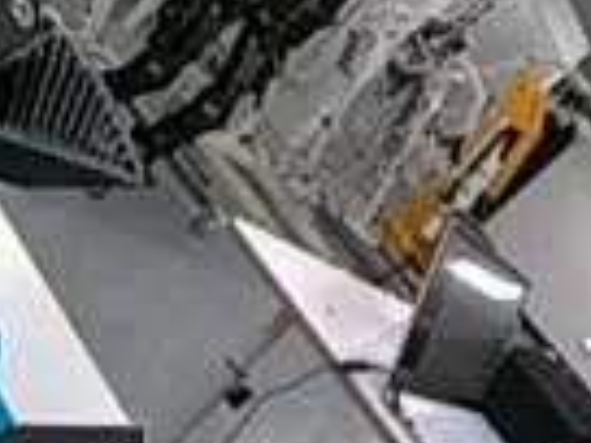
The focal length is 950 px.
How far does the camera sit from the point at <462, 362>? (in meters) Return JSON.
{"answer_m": 1.3}

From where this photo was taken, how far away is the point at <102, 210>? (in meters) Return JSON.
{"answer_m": 3.1}

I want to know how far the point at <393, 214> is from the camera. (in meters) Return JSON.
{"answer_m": 6.8}

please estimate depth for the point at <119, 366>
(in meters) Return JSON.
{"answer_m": 2.4}

